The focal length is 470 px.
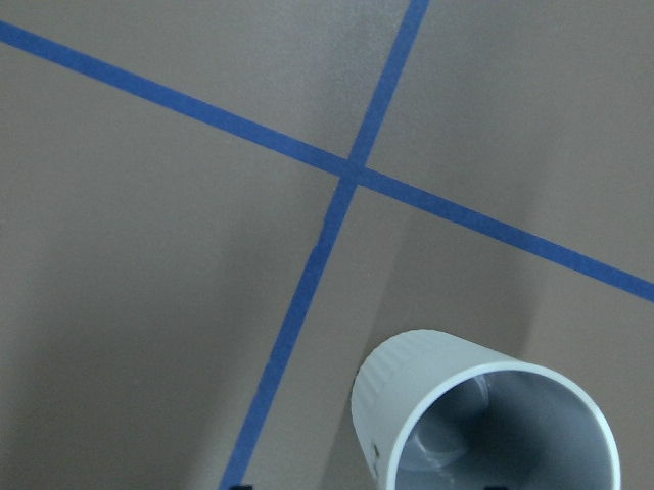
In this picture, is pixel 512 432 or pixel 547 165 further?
pixel 547 165

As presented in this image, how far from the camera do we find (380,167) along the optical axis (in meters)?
0.252

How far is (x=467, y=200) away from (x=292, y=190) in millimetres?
95

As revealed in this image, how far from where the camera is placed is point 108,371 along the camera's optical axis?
23.4 centimetres

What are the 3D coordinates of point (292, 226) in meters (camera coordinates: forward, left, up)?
(0.246, 0.019, 0.009)

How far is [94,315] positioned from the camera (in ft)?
0.769

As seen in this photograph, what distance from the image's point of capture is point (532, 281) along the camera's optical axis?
0.260 m

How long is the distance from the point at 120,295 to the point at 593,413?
8.39 inches

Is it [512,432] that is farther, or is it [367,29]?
[367,29]

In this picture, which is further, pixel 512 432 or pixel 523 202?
pixel 523 202

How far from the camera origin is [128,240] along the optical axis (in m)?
0.237

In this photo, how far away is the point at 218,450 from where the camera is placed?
239 mm

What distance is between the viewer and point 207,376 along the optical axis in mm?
240

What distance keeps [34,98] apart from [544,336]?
0.962 ft

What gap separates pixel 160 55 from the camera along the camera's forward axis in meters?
0.241

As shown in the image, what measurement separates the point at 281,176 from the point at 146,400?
0.132 m

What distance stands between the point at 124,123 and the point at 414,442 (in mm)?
223

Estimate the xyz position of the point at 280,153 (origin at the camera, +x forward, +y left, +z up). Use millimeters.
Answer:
(247, 25, 47)

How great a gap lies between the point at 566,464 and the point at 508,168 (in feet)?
0.486

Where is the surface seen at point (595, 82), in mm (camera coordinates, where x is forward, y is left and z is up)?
(267, -151, 91)

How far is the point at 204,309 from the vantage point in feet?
0.789
